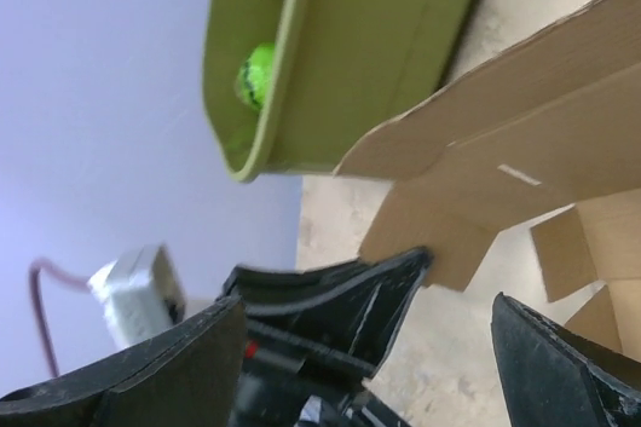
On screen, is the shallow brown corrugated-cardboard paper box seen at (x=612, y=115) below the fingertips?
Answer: No.
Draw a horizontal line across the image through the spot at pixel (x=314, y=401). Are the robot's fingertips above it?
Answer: Yes.
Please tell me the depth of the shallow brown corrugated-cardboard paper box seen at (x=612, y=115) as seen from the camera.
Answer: 0.179 metres.
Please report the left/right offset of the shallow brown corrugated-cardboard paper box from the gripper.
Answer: 0.093 metres right.
